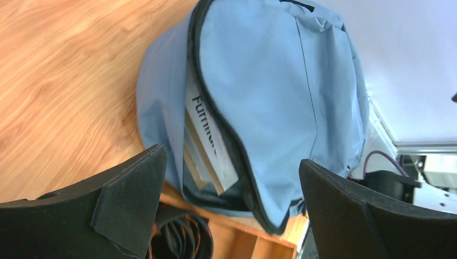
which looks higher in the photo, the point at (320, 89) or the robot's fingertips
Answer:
The point at (320, 89) is higher in the photo.
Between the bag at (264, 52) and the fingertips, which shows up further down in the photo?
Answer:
The fingertips are further down in the photo.
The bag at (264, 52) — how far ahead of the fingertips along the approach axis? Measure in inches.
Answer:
Around 6 in forward.
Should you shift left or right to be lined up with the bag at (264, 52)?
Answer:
Right for the bag at (264, 52).
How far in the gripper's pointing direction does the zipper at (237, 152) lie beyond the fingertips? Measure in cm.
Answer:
4 cm forward.
